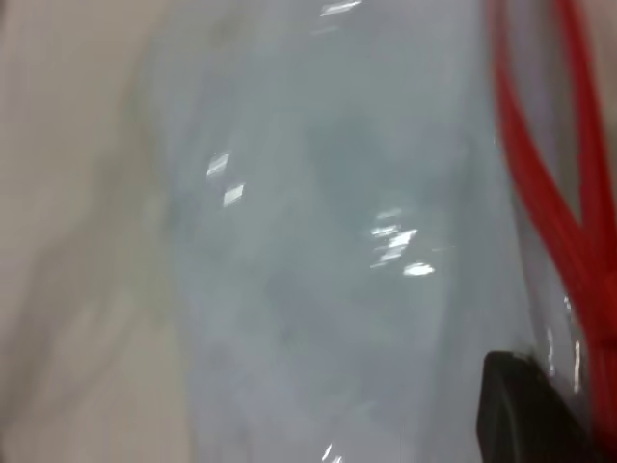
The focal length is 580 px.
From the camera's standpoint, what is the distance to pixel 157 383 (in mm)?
292

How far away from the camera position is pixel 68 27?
1.366 ft

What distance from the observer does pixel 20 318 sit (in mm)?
422

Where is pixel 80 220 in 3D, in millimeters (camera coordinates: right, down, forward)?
(-140, -10, 372)

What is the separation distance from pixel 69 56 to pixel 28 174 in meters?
0.09

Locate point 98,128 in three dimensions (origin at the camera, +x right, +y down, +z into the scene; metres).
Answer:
(-0.127, -0.067, 0.366)

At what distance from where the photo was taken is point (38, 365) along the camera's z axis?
15.50 inches

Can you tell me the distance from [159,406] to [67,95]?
0.23 meters

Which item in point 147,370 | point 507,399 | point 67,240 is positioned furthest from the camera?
point 67,240

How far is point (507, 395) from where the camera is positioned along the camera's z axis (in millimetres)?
106

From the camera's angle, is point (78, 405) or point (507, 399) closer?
point (507, 399)

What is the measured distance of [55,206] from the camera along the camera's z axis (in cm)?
40.0

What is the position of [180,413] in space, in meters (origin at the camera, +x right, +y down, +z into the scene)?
(-0.057, 0.083, 0.276)

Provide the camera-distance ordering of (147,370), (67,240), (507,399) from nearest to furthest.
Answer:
1. (507,399)
2. (147,370)
3. (67,240)

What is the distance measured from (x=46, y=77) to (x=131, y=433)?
0.27 meters

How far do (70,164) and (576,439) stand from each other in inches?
13.95

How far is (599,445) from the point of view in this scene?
0.11m

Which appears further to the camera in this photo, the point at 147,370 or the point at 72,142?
the point at 72,142

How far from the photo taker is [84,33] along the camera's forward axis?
0.40 metres

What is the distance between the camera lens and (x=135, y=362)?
30.9 centimetres

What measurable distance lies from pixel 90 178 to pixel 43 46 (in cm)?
14.4

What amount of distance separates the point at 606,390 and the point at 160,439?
225mm

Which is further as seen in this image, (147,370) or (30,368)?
(30,368)
